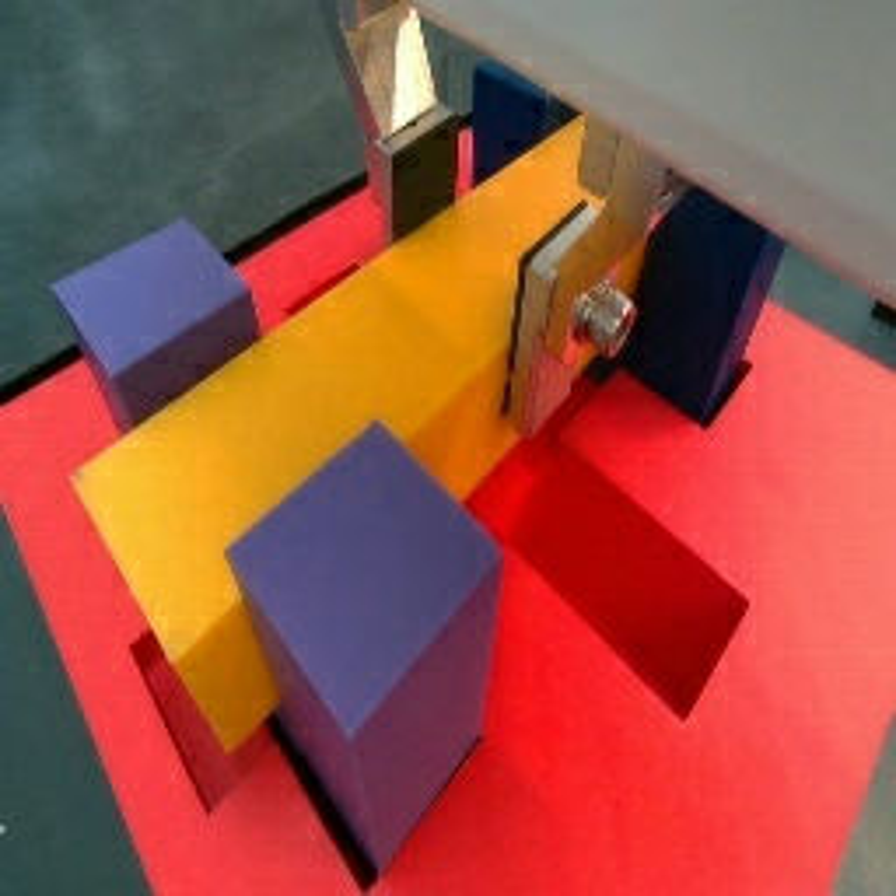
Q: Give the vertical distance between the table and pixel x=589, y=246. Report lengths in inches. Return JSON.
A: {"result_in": 2.5}
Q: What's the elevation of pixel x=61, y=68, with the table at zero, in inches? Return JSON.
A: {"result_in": 0.8}
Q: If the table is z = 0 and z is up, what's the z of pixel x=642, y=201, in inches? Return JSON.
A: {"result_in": 2.9}
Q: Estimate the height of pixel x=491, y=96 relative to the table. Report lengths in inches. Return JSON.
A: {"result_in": 1.9}
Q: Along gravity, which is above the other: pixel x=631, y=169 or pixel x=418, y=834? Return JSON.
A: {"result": "pixel x=631, y=169"}
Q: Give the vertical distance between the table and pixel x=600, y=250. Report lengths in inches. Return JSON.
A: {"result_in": 2.5}
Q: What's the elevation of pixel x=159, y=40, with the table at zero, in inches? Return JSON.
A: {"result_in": 0.8}
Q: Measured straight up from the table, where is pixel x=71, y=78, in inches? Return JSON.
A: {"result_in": 0.7}
